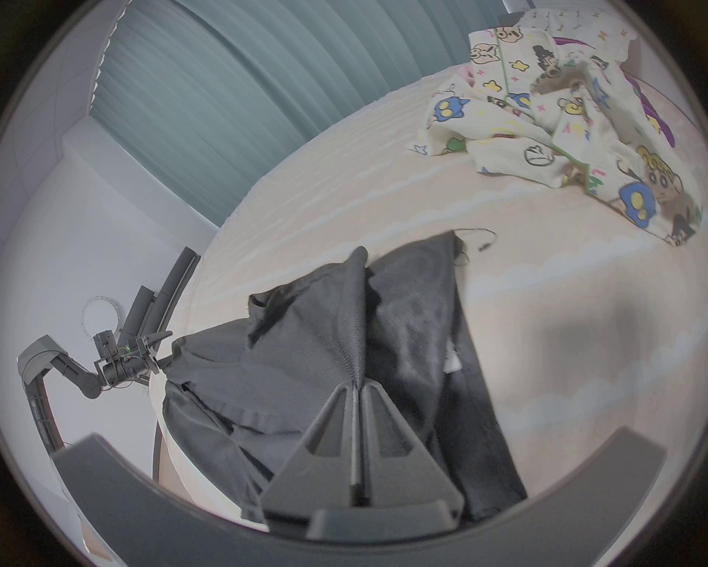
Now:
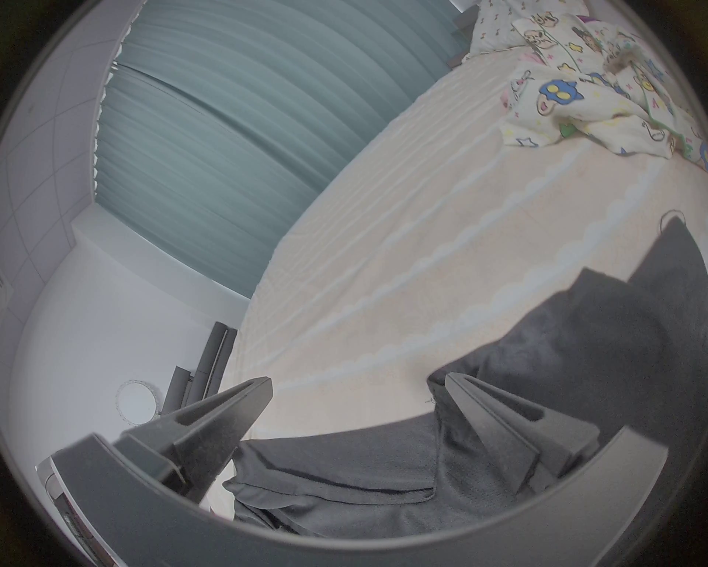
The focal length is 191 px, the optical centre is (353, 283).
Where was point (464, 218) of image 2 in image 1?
[342, 201]
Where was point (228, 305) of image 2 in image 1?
[200, 233]
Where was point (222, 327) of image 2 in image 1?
[190, 253]
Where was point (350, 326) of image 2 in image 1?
[260, 259]
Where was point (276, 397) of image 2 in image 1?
[211, 304]
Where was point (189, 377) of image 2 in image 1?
[152, 297]
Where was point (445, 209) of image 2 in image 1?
[340, 191]
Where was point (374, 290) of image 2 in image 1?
[280, 238]
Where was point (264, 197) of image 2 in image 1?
[255, 134]
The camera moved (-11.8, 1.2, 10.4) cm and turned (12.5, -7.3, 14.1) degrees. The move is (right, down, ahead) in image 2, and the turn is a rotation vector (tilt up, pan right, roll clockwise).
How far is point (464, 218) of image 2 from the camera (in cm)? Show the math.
In image 1: (342, 201)
Lens distortion: too large to triangulate
Depth by eye ≈ 17.7 cm
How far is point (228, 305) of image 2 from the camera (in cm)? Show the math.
In image 1: (200, 233)
Lens distortion: too large to triangulate
Depth by eye ≈ 210.7 cm
